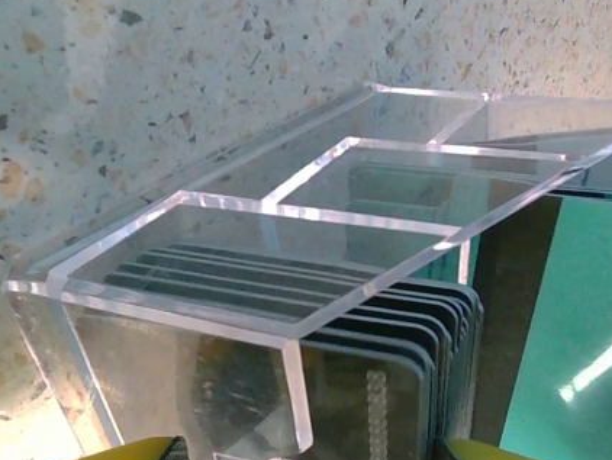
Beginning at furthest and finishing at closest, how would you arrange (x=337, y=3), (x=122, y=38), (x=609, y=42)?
(x=609, y=42), (x=337, y=3), (x=122, y=38)

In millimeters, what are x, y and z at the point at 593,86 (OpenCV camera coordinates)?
(138, -69, 275)

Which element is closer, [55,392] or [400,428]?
[400,428]

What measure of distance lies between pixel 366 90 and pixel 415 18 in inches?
0.99

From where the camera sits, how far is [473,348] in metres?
0.090

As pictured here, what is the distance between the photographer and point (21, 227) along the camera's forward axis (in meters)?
0.087

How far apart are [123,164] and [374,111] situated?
0.064 meters

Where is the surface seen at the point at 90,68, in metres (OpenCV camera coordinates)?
(-0.033, -0.025, 0.088)

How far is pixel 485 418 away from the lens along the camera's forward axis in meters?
0.121

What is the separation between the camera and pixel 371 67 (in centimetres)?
14.1

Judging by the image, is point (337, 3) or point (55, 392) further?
point (337, 3)

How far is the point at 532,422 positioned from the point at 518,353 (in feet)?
0.060

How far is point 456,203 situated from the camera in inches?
3.58

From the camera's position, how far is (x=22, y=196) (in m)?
0.086

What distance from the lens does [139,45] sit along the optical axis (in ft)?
0.306

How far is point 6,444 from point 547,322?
10.2 cm

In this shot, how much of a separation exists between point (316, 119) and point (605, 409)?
0.087 meters

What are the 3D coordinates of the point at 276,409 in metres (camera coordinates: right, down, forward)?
(-0.004, 0.025, 0.077)

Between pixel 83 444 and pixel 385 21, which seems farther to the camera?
pixel 385 21

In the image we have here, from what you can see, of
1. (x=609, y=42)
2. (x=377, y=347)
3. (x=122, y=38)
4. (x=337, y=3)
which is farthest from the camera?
(x=609, y=42)

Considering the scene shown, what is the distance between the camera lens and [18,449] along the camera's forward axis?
9.7 cm

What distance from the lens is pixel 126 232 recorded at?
9.6 cm

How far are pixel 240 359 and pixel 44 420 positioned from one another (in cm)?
5.0
